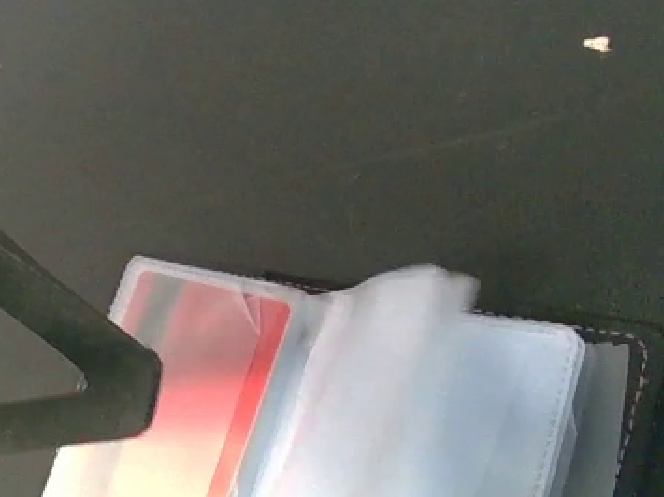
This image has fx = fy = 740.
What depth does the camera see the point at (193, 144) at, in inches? Somewhere near 9.5 inches.
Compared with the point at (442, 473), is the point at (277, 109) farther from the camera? Yes
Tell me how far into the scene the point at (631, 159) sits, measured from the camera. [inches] I'd estimate 6.7 inches.
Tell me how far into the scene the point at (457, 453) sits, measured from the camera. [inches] 5.8 inches or so.
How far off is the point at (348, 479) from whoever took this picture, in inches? Close to 6.2 inches.
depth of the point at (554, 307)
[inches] Approximately 6.5 inches.
